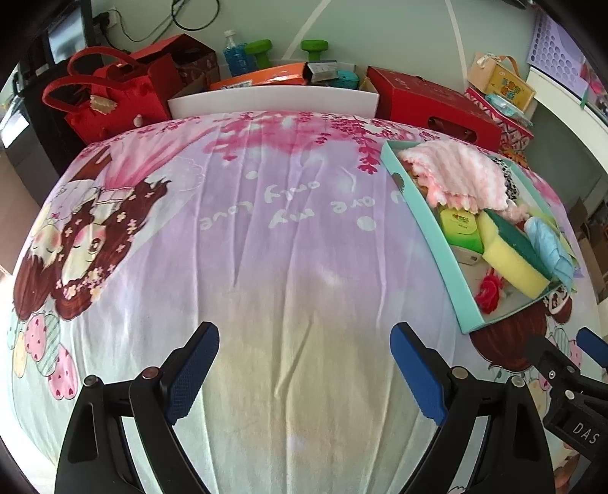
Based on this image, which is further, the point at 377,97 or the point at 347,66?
the point at 347,66

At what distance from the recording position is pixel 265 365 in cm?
14.1

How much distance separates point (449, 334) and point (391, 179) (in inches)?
7.06

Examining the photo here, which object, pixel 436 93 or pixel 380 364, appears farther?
pixel 436 93

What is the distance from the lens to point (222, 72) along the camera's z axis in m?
0.49

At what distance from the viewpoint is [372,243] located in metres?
0.20

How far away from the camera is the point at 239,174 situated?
0.782 ft

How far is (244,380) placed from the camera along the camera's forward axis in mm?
135

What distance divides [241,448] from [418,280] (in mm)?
183

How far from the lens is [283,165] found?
249 mm

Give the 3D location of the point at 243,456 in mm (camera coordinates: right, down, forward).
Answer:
(-38, 125, 108)

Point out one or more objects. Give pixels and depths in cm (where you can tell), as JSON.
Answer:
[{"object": "white headboard", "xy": [273, 98], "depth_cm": 33.6}, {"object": "cartoon-print sheet", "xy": [236, 235], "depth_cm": 19.5}, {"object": "red bag", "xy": [102, 98]}, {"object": "bottle", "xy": [231, 53]}]

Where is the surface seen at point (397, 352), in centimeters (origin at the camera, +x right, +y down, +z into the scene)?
(4.5, 4.3, 10.0)

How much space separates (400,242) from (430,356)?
0.14 m

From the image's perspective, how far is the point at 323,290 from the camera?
171 mm

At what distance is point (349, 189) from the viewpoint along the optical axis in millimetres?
231

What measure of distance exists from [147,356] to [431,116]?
0.59m

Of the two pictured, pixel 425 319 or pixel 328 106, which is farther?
pixel 328 106
